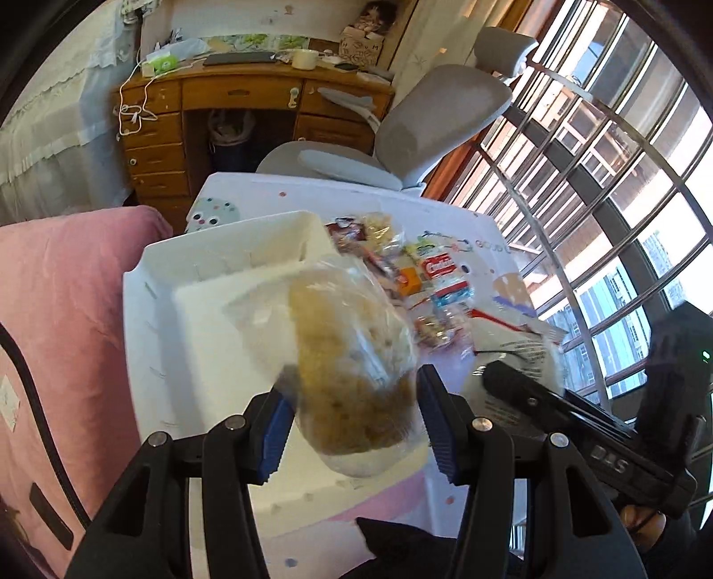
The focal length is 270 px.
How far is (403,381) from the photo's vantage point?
102 mm

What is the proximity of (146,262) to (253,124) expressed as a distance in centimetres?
131.8

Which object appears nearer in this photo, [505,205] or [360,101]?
[505,205]

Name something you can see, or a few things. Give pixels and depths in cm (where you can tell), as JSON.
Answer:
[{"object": "white bin", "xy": [232, 267], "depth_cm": 34.9}, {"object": "clear-wrapped puffed rice cake", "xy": [352, 356]}]

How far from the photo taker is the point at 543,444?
0.206 ft

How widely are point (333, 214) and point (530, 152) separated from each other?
0.625 m

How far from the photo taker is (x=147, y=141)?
0.790 meters

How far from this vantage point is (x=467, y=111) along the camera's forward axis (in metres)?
0.502

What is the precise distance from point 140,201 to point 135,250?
3.154 feet

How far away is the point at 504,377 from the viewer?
0.450ft

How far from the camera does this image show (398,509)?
0.859ft

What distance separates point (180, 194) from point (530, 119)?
4.960 feet

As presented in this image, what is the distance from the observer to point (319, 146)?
93.8cm

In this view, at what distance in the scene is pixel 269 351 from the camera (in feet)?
0.296

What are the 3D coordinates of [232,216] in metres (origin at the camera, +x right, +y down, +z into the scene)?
(-0.202, -0.142, 0.409)

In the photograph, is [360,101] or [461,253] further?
[360,101]

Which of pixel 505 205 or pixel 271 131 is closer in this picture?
pixel 505 205

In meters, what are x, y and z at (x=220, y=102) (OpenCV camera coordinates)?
(-0.528, -0.784, 0.768)
